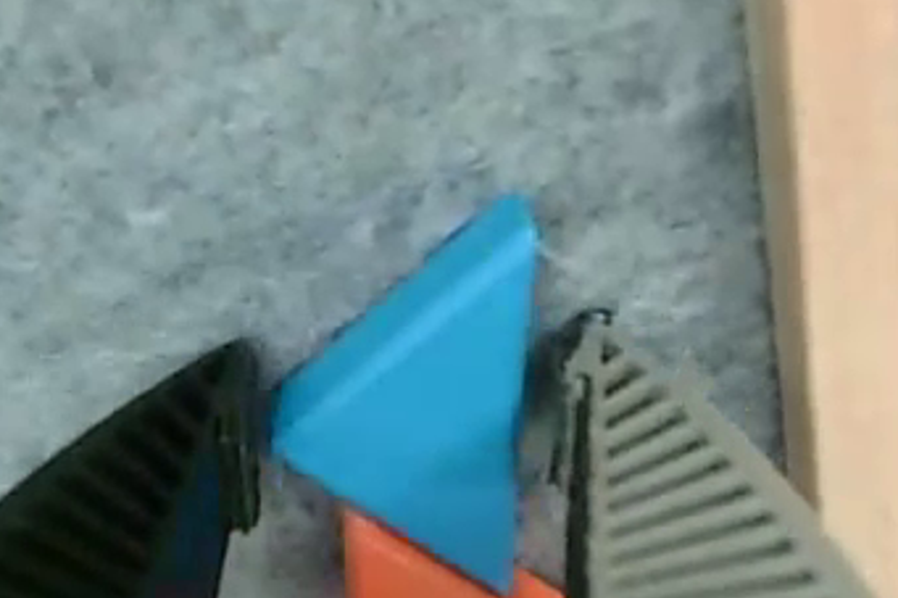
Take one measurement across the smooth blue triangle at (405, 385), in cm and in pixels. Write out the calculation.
Real size ≈ 2.2 cm
Endpoints: (291, 377), (519, 394)
Apparent size = √((519 − 291)² + (394 − 377)²) = 229 px
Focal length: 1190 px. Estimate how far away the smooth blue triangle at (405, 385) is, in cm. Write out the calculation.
Distance = focal length × real size ÷ apparent size = 1190 × 2.2 ÷ 229 = 11.4 cm
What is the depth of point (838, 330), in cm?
10.9
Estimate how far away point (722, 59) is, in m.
0.10
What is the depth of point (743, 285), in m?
0.12
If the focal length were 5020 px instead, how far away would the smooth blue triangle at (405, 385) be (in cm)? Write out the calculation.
Distance = focal length × real size ÷ apparent size = 5020 × 2.2 ÷ 229 = 48.2 cm
